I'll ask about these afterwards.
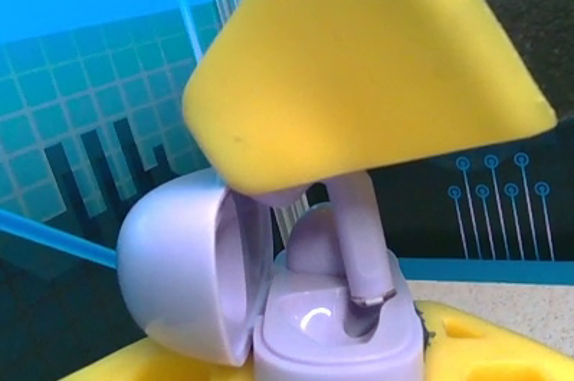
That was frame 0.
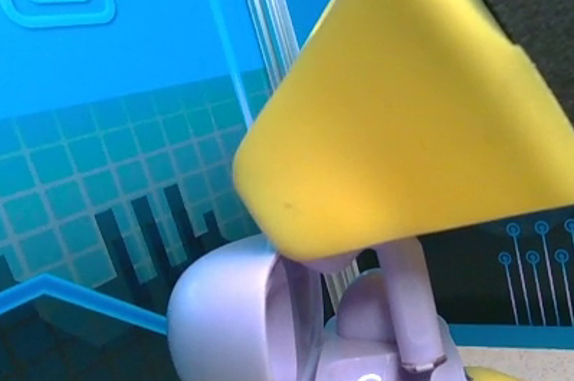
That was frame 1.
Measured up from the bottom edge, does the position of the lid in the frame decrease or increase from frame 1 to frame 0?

increase

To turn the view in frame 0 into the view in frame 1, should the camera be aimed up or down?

up

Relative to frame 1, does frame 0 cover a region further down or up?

down

